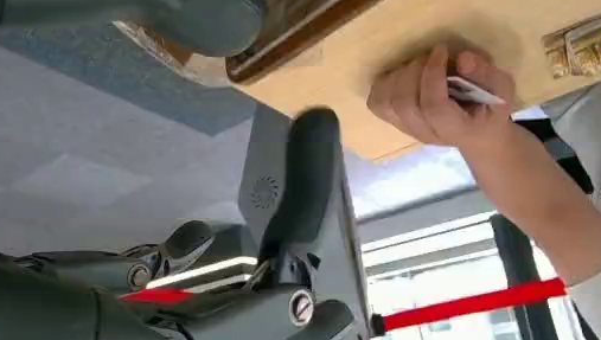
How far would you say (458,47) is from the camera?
434mm

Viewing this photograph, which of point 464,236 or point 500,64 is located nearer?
point 500,64

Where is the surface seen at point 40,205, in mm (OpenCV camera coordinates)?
(-1292, 177, 2448)

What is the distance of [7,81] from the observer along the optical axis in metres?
1.54

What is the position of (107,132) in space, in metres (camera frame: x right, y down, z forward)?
(-0.739, -0.145, 1.909)

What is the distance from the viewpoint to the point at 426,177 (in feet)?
9.44

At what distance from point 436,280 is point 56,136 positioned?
274.9cm

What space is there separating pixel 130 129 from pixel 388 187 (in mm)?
1563

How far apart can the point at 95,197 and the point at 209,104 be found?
3.282 ft

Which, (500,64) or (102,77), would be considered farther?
(102,77)

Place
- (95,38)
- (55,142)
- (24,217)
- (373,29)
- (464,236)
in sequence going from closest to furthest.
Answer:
(373,29) → (95,38) → (55,142) → (24,217) → (464,236)

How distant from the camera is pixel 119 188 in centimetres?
240.4

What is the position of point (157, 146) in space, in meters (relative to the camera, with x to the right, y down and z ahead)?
(-0.591, -0.097, 2.073)

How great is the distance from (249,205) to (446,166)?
5.467 feet

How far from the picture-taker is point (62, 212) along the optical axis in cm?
257.5

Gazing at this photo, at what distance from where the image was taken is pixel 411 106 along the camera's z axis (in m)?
0.43

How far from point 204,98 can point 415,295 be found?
2.54 meters

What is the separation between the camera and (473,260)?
3543 millimetres

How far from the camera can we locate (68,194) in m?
2.38

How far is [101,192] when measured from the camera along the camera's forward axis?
2415mm

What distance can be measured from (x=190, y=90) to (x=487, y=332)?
2628 millimetres

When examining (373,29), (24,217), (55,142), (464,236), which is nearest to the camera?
(373,29)

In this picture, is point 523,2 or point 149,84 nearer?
point 523,2
